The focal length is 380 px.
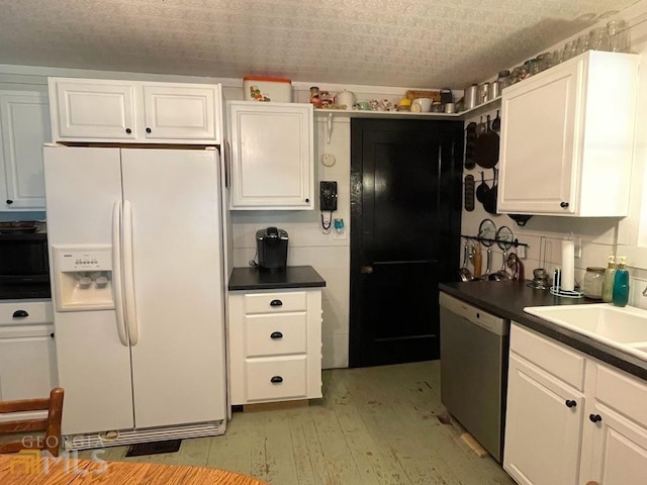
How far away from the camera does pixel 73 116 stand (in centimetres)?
211

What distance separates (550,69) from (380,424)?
2257 millimetres

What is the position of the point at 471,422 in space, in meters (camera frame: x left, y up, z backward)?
(-0.85, -1.03, -2.16)

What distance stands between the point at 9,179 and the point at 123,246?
45.2 inches

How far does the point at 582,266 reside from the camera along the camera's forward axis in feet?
7.00

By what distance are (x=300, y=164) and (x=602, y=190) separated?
5.84ft

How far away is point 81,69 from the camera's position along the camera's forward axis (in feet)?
8.69

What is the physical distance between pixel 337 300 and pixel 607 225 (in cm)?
192

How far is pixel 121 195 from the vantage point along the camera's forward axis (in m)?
2.05

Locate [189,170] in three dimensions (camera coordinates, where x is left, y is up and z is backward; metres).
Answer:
(0.75, 0.41, -2.12)

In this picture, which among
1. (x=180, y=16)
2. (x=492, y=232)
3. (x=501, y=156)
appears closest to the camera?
(x=180, y=16)

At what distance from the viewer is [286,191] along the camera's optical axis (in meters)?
2.71

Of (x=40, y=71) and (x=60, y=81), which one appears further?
(x=40, y=71)

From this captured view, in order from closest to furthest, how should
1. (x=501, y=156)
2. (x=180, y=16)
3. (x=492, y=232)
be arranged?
(x=180, y=16), (x=501, y=156), (x=492, y=232)

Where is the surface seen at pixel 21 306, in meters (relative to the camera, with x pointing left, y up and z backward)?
(1.82, -0.39, -2.28)

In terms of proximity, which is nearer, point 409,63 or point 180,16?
point 180,16

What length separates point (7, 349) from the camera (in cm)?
229

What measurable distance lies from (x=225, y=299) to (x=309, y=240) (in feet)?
3.12

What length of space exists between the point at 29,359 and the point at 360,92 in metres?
2.95

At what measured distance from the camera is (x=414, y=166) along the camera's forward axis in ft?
10.5

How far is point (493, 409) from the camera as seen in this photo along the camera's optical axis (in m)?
1.95

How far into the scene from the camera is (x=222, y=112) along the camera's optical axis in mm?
2289

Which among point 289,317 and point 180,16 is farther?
point 289,317
